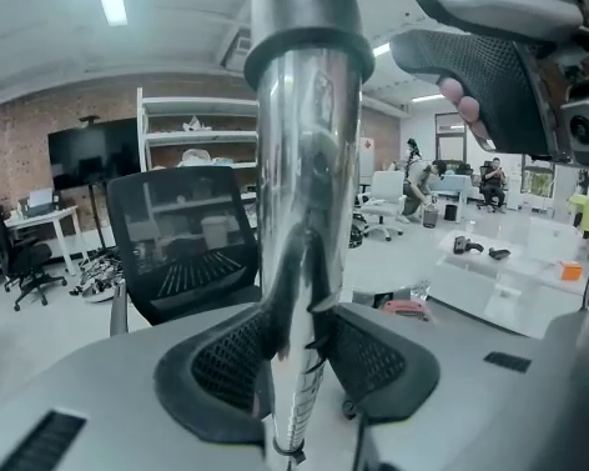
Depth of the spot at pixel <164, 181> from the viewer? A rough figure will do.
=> Depth: 60 cm.
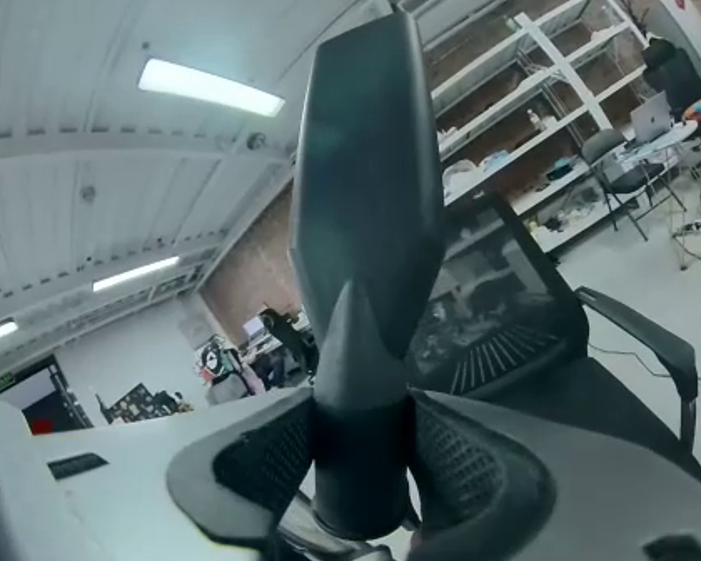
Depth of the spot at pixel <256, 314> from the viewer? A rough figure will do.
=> Depth: 459 cm.
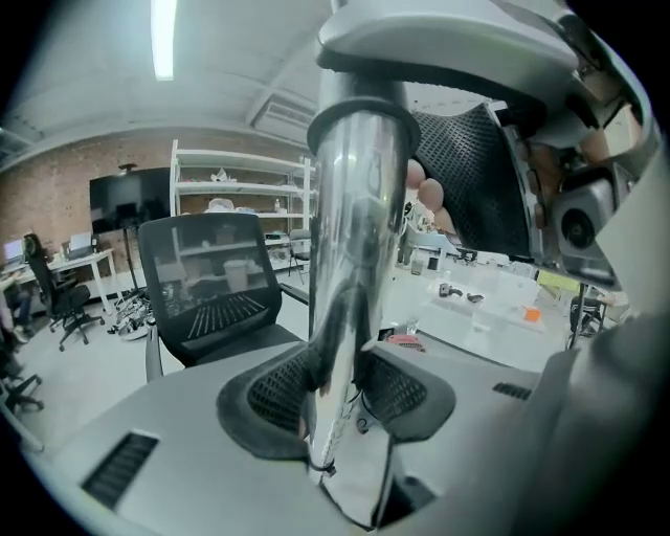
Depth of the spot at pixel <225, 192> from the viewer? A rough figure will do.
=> Depth: 224 cm.
